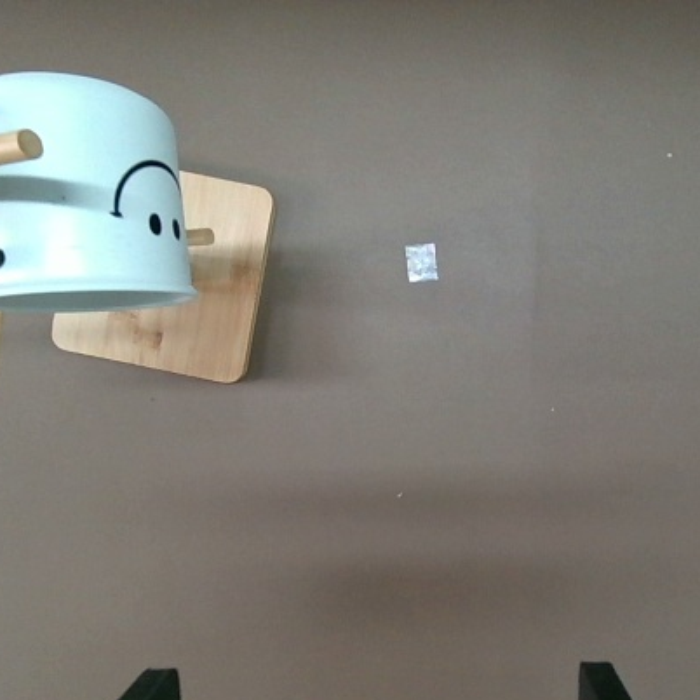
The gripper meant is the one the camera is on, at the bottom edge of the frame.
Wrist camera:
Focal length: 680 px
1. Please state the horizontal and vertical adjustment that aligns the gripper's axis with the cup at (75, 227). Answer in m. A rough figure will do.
Left 0.13m; up 0.13m
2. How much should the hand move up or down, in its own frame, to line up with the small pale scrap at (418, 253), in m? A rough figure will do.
Up 0.17m
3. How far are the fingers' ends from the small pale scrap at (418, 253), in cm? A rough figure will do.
44cm
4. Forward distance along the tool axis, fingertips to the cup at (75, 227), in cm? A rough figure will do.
12cm
